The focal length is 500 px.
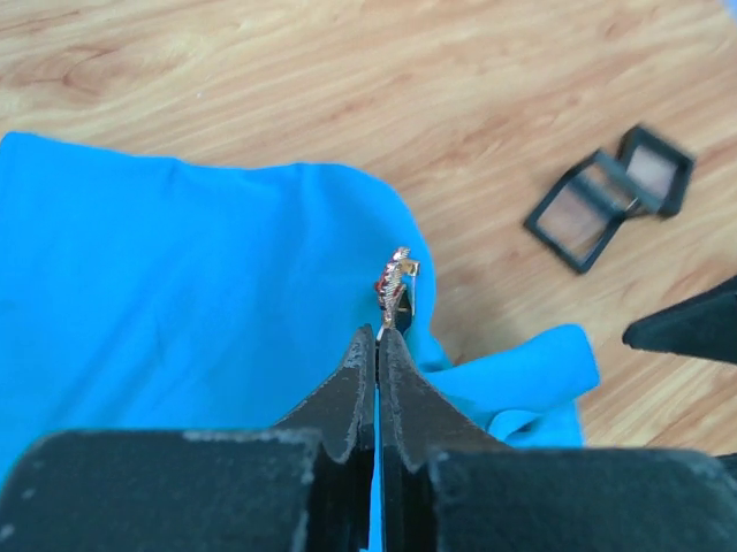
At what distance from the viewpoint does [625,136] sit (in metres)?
0.477

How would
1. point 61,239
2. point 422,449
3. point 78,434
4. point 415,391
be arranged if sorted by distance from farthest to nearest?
1. point 61,239
2. point 415,391
3. point 422,449
4. point 78,434

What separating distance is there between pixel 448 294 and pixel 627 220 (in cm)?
18.3

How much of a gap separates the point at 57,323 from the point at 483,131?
37.9 centimetres

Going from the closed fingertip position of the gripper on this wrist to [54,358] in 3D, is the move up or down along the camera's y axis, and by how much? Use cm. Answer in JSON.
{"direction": "down", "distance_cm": 3.8}

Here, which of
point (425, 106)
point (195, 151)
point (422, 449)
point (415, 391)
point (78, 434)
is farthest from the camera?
point (425, 106)

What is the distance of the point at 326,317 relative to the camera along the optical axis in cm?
38.4

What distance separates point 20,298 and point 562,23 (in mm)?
549

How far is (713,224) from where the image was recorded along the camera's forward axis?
47.6cm

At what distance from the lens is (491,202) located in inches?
17.29

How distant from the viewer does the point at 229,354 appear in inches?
14.44

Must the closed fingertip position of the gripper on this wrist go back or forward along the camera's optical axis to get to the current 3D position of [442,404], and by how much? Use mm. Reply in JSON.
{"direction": "back", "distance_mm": 58}

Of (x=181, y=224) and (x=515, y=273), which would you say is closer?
(x=181, y=224)

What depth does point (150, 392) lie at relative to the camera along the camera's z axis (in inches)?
13.81

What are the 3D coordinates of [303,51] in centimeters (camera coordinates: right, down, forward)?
(-5.8, -20.1, 44.7)

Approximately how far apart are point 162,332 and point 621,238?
40.0 centimetres

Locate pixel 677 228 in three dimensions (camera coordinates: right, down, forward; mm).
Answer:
(298, -46, 467)

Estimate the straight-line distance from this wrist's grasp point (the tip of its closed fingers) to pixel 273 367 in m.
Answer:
0.237

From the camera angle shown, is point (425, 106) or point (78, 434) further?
point (425, 106)

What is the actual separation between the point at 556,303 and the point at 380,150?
20.2 centimetres

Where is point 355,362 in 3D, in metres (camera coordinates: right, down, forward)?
(-0.003, 0.020, 0.113)

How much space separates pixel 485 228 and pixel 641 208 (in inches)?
4.96

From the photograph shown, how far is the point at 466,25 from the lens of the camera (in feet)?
1.600

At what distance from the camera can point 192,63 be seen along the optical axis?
0.425 metres

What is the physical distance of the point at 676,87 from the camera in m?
0.515

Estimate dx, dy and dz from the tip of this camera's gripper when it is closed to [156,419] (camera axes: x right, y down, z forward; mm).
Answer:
(-150, 81, 198)

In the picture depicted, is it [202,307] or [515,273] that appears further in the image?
[515,273]
